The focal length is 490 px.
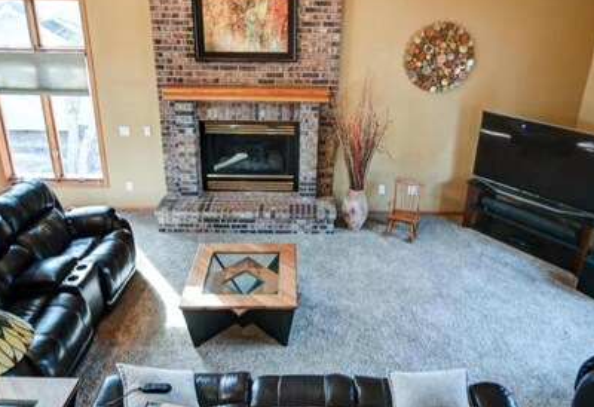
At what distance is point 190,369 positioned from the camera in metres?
3.40

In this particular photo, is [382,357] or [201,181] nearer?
[382,357]

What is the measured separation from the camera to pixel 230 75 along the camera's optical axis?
5.42m

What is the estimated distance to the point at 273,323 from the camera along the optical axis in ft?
11.8

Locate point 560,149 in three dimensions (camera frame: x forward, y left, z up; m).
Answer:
(4.86, -2.57, 0.52)

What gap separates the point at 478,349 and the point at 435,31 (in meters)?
3.31

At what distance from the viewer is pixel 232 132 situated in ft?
18.3

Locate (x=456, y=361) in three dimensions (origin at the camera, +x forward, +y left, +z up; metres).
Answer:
(3.54, -1.17, -1.16)

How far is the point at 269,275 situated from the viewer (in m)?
3.81

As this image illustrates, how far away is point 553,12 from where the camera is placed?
5.24 m

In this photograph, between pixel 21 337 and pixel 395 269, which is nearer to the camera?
pixel 21 337

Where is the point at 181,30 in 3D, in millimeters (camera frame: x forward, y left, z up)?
(5243, 1186, 1772)

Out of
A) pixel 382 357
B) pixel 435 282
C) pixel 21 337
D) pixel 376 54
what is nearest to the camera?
pixel 21 337

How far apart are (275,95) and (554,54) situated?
3017 millimetres

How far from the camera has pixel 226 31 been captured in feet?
17.3

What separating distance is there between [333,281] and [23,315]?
8.24 ft

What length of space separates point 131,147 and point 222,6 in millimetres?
1863

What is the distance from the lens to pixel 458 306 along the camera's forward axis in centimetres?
421

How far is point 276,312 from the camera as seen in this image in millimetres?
3502

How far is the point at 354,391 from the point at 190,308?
55.6 inches

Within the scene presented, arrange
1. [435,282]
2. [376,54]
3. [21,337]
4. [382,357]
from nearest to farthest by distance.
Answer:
[21,337] < [382,357] < [435,282] < [376,54]

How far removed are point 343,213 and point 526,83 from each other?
8.02ft
